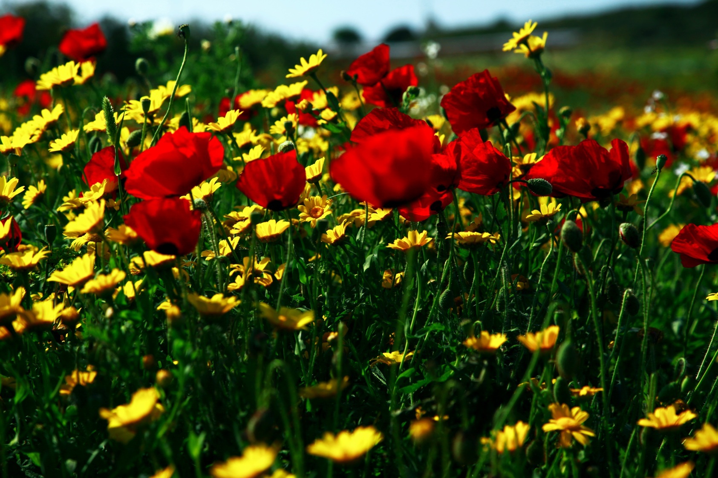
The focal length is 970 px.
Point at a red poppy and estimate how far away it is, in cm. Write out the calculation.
Position in the image: (585, 169)
Opposite edges: (523, 176), (630, 167)
Apparent size = √((630 − 523)² + (176 − 167)²) = 107 px
Real size ≈ 7.1 cm
Distance = focal length × real size ÷ apparent size = 970 × 7.1 ÷ 107 = 64.4 cm
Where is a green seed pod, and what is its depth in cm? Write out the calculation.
Position in the image: (109, 119)
Opposite edges: (105, 96), (113, 144)
Apparent size = √((113 − 105)² + (144 − 96)²) = 49 px
Real size ≈ 3.2 cm
Distance = focal length × real size ÷ apparent size = 970 × 3.2 ÷ 49 = 63.3 cm
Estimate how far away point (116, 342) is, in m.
0.558
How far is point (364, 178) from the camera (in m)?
0.525
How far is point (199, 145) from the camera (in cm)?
61.1
